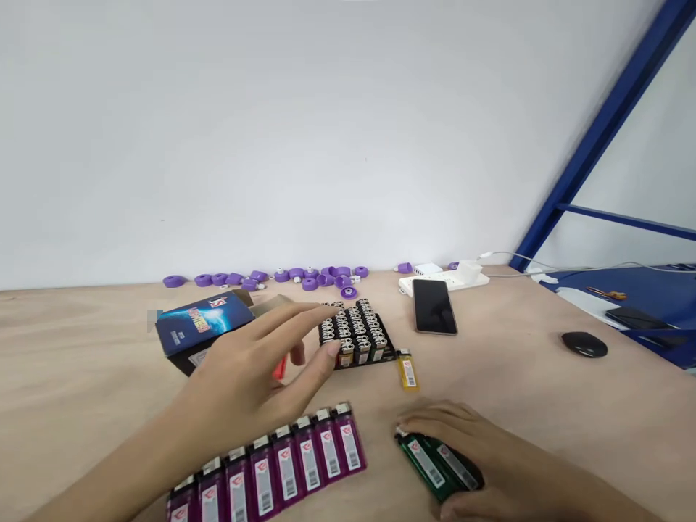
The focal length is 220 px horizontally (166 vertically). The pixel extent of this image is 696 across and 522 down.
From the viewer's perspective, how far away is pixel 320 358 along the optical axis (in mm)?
161

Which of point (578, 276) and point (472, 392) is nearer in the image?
point (472, 392)

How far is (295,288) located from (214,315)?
0.210 m

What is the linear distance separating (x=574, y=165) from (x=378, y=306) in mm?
610

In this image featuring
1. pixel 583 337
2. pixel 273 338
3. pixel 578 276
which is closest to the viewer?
pixel 273 338

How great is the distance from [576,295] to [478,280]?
0.327 m

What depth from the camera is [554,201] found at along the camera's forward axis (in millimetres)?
530

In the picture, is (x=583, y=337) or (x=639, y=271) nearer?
(x=583, y=337)

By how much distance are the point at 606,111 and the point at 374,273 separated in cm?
64.6

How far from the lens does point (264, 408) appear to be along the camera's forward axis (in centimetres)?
14.0

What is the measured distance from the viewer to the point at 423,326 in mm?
427

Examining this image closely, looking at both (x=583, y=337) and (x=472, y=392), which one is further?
(x=583, y=337)

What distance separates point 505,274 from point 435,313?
356 mm

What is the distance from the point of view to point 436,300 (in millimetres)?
472

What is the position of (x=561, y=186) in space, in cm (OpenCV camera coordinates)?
(51.6, -23.8, 50.9)

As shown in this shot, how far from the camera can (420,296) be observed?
1.575 ft

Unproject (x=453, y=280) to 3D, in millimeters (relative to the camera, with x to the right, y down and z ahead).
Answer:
(268, 65, 549)

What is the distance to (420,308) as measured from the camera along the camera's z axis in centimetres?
45.9

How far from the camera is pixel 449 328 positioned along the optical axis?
16.49 inches

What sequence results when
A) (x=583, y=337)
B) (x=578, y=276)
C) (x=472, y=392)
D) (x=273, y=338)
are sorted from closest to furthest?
1. (x=273, y=338)
2. (x=472, y=392)
3. (x=583, y=337)
4. (x=578, y=276)

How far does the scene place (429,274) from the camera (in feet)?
1.909

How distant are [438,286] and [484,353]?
7.36 inches

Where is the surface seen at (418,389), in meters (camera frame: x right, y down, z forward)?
(0.102, 0.243, 0.318)
